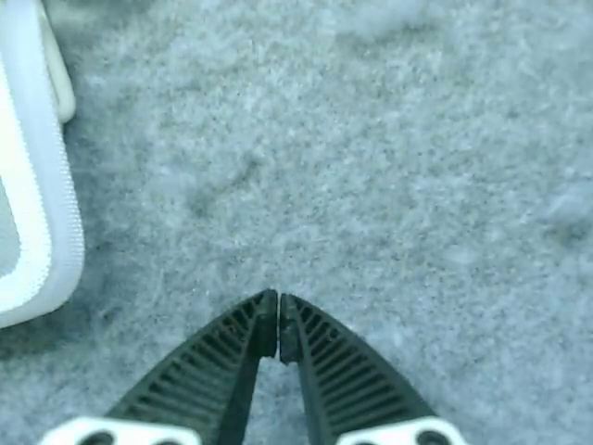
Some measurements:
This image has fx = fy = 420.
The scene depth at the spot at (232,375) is 9.2 cm.
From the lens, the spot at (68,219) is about 11.5 cm away.
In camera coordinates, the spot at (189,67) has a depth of 15.4 cm.
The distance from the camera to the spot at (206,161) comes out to 14.8 cm.
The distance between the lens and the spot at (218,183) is 14.6 cm.
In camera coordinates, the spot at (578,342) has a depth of 12.4 cm.
